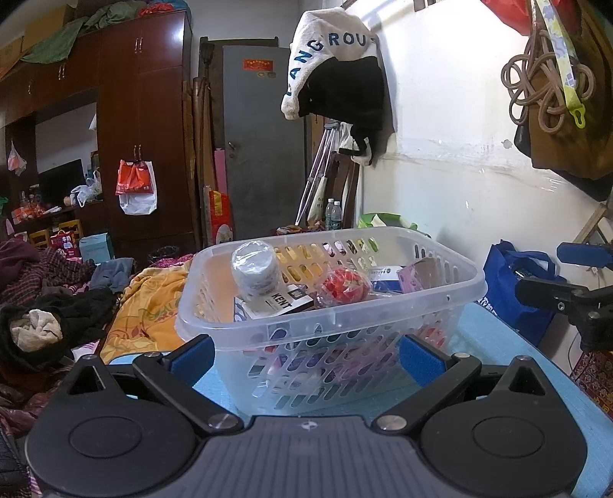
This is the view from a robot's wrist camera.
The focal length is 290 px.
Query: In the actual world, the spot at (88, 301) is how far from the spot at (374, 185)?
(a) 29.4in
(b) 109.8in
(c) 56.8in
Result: (c) 56.8in
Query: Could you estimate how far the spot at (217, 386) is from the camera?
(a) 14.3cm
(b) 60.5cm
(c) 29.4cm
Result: (c) 29.4cm
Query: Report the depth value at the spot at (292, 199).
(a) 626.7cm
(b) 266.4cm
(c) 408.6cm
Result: (b) 266.4cm
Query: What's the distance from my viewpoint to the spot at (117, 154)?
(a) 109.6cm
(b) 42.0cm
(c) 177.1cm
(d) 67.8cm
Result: (c) 177.1cm
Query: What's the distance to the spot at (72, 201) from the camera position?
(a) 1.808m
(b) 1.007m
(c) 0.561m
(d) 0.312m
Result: (a) 1.808m
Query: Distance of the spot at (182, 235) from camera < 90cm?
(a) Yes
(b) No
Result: (b) No
